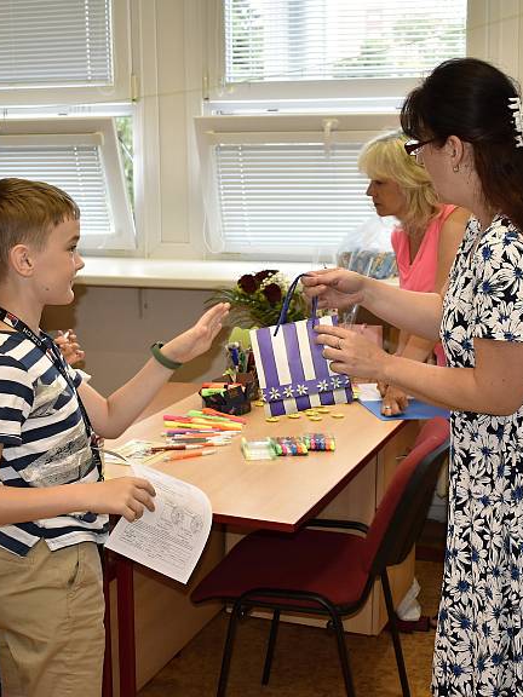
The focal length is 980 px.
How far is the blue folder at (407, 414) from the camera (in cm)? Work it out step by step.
Edge pixels: (366, 409), (445, 410)
Actual size ~ 23.7 cm
Apparent size = sqrt((445 - 366)**2 + (410 - 409)**2) = 79 px
Distance from the camera = focal length * actual size / apparent size = 980 * 23.7 / 79 = 294.0 cm
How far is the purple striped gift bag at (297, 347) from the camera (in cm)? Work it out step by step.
Edge pixels: (297, 276), (326, 405)
Actual size ~ 37.0 cm
Apparent size = sqrt((326 - 297)**2 + (405 - 276)**2) = 132 px
Distance from the camera = focal length * actual size / apparent size = 980 * 37.0 / 132 = 274.7 cm
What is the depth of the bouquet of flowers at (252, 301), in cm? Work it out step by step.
Edge pixels: (207, 300), (290, 284)
Actual size ~ 27.5 cm
Apparent size = sqrt((290 - 207)**2 + (300 - 284)**2) = 85 px
Distance from the camera = focal length * actual size / apparent size = 980 * 27.5 / 85 = 317.1 cm
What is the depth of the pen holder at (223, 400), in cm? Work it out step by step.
Edge pixels: (201, 399), (251, 399)
Actual size ~ 15.1 cm
Apparent size = 251 - 201 = 50 px
Distance from the camera = focal length * actual size / apparent size = 980 * 15.1 / 50 = 296.0 cm
